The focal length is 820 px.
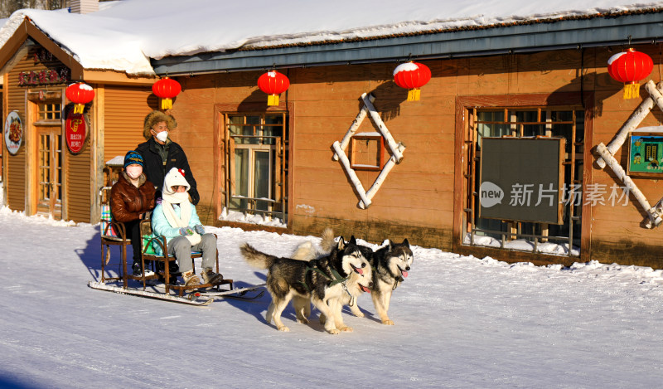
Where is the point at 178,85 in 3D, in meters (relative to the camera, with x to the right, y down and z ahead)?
(-3.24, -2.32, 17.38)

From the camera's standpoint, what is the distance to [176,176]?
30.1 ft

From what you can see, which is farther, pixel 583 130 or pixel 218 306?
pixel 583 130

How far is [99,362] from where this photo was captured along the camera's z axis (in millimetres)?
6543

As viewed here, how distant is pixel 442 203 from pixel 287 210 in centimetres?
367

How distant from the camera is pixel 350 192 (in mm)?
14727

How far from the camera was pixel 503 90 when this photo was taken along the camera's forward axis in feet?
41.1

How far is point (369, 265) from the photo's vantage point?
25.3ft

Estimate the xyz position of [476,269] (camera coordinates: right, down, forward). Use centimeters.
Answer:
(213, 109, 1201)

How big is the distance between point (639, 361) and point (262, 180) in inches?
417

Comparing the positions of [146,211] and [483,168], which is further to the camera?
[483,168]

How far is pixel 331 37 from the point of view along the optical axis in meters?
14.1

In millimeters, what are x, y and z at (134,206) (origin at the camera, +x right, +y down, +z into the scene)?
(-2341, 148, 9742)

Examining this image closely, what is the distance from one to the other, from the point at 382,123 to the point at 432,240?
2.15 m

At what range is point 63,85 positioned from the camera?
18.5 metres

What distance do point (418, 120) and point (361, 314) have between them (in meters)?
5.66

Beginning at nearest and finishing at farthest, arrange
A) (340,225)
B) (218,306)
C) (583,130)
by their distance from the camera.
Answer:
(218,306), (583,130), (340,225)

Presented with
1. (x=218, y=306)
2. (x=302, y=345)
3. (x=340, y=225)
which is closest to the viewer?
(x=302, y=345)

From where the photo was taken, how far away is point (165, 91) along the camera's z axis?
1722 cm

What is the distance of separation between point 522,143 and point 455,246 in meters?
2.02

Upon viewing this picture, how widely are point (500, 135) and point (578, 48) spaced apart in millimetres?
1998

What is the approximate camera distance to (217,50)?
52.6ft

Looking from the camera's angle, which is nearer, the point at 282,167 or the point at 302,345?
the point at 302,345
